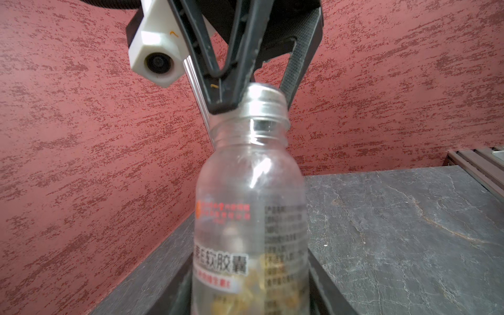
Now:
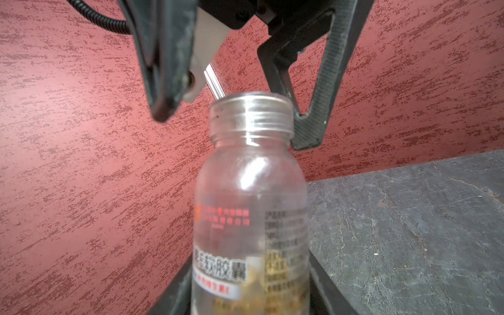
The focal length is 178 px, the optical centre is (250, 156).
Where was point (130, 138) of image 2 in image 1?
[82, 103]
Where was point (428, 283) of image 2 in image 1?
[364, 269]
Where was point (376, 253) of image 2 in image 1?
[325, 245]
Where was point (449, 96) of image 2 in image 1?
[395, 119]
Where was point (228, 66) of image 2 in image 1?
hidden
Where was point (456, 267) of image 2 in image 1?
[384, 257]
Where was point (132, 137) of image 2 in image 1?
[84, 102]
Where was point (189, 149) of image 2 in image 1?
[153, 128]
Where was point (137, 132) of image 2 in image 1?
[92, 98]
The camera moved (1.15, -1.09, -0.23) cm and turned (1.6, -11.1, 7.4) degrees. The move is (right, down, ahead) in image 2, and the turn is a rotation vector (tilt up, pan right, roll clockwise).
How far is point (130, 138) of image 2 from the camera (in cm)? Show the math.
Match in image 1: (82, 103)
Lens distortion: small
Without the rotation = (82, 103) rotated by (-1.6, 11.1, -7.4) degrees = (134, 132)
Shift in y = 132 - 138 = -6 px, too small to triangulate
Depth ≈ 48.2 cm
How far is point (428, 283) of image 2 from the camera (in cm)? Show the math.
Match in image 1: (364, 269)
Lens distortion: small, but non-square pixels can throw off triangulation
Depth ≈ 23.2 cm
